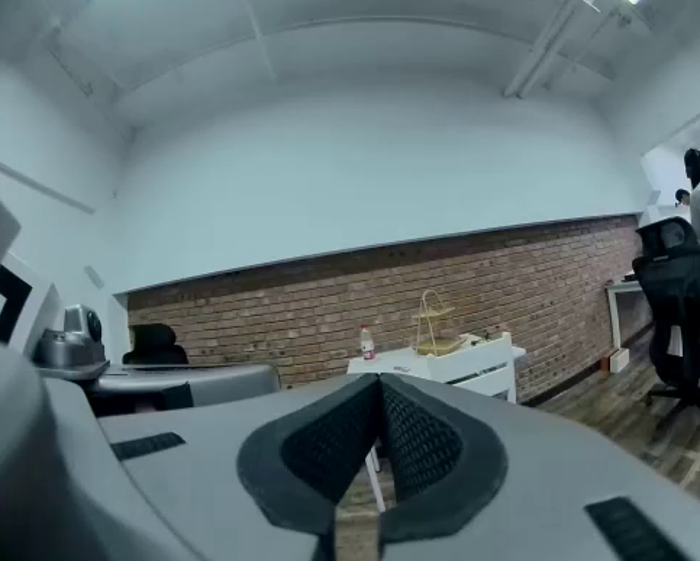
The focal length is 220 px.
* **estimated depth of pixel (541, 203):** 1.27 m.
* **dist pixel (216, 267) to pixel (392, 352):** 1.26 m.
* **viewer distance to pixel (216, 267):** 1.38 m.
* **viewer distance to pixel (493, 228):** 1.29 m.
